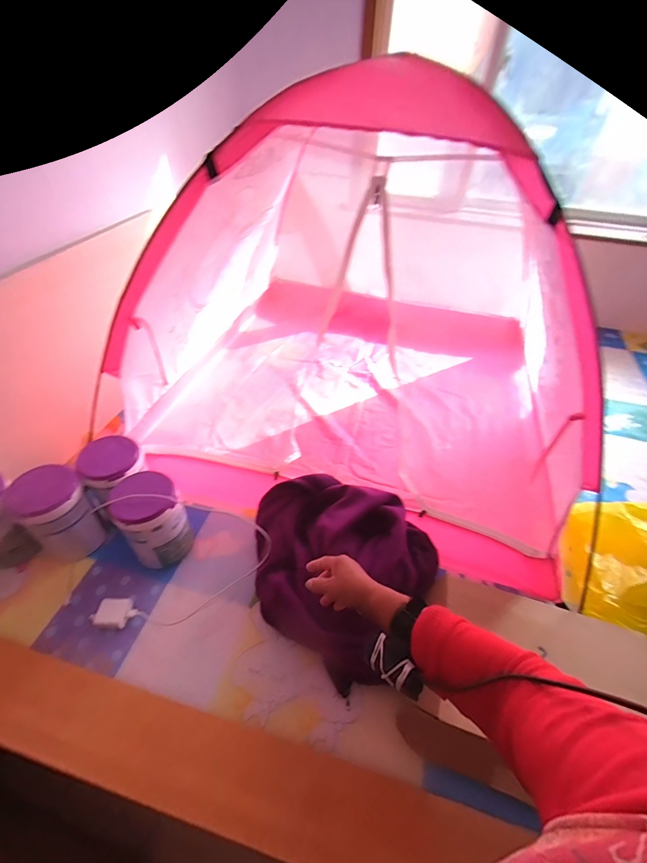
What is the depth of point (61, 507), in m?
0.741
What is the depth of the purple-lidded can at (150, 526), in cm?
80.5
